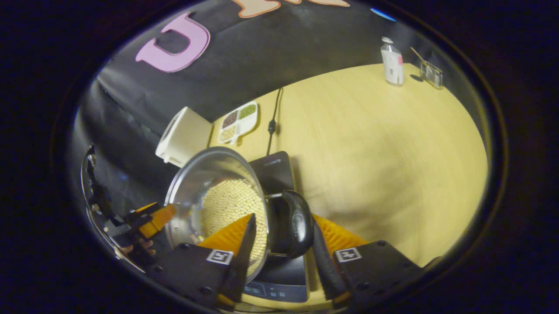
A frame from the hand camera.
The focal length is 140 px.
1. Estimate how far from the lens the spot at pixel [342, 199] is. Roughly is fine.
21 cm
2. ok so the spot at pixel [323, 114] and the spot at pixel [221, 125], which one is further away from the camera in this shot
The spot at pixel [221, 125]
3. What's the depth to the spot at pixel [334, 158]? Roughly is fine.
26 cm
4. Of the spot at pixel [392, 193] and the spot at pixel [271, 142], which sits deeper in the scene?
The spot at pixel [271, 142]
5. How far from the camera would you say the spot at pixel [296, 97] is? Roughly is fine.
39 cm
6. How far apart, point to point, are the spot at pixel [271, 142] and the spot at pixel [296, 97]? Roughly is fine.
19 cm
